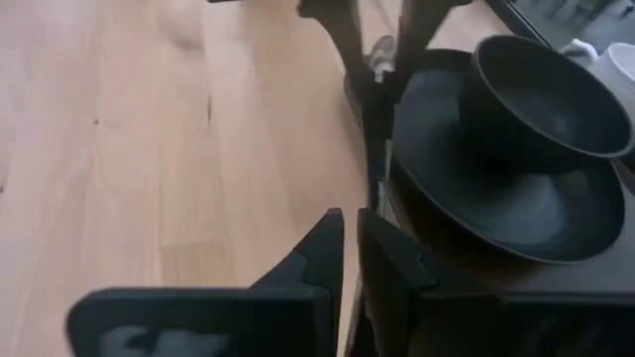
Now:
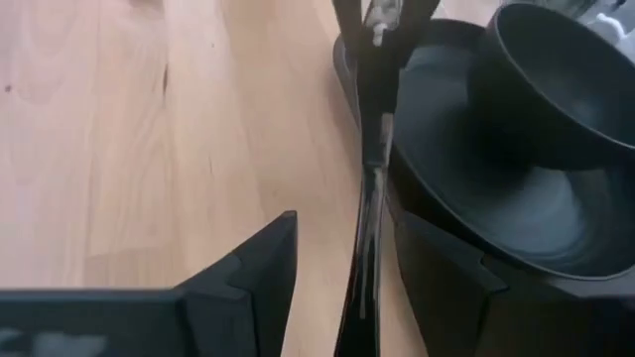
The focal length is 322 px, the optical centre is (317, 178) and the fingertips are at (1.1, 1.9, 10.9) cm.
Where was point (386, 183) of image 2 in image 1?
[389, 192]
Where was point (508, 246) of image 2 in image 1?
[500, 240]
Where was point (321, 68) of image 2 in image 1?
[335, 95]
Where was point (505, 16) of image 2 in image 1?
[485, 50]
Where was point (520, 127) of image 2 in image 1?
[501, 140]
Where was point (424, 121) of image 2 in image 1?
[422, 137]
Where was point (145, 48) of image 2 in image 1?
[192, 84]
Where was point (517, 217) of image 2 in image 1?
[508, 216]
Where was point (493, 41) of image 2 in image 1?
[475, 73]
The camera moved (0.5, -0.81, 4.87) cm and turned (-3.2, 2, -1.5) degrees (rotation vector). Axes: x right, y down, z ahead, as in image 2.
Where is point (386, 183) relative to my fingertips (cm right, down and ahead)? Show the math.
Same point in image 1: (389, 192)
Lens distortion: small
Without the rotation = (389, 192) rotated by (3.2, -2, 1.5) degrees = (377, 176)
Parallax in x = 377 - 386 = -9 px, too small to triangulate
Depth ~ 13.2 cm
Right of the camera = (x - centre x) * depth / focal length = (386 - 317) * 13.2 / 322 = 2.8 cm
Down from the camera = (y - centre y) * depth / focal length = (183 - 178) * 13.2 / 322 = 0.2 cm
From the fingertips = (right, down, depth) - fingertips = (2.8, 0.2, 13.2) - (1.1, 1.9, 10.9) = (1.7, -1.7, 2.3) cm
Between the fingers? no
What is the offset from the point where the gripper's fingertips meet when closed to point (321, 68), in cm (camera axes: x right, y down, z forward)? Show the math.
Same point in image 1: (335, 95)
Lens distortion: small
Without the rotation = (335, 95) rotated by (3.2, -2, 1.5) degrees = (326, 76)
Parallax in y = 76 - 68 = 8 px, too small to triangulate
Depth ~ 28.3 cm
Right of the camera = (x - centre x) * depth / focal length = (321 - 317) * 28.3 / 322 = 0.4 cm
Down from the camera = (y - centre y) * depth / focal length = (68 - 178) * 28.3 / 322 = -9.7 cm
From the fingertips = (right, down, depth) - fingertips = (0.4, -9.7, 28.3) - (1.1, 1.9, 10.9) = (-0.7, -11.6, 17.4) cm
Between the fingers? no
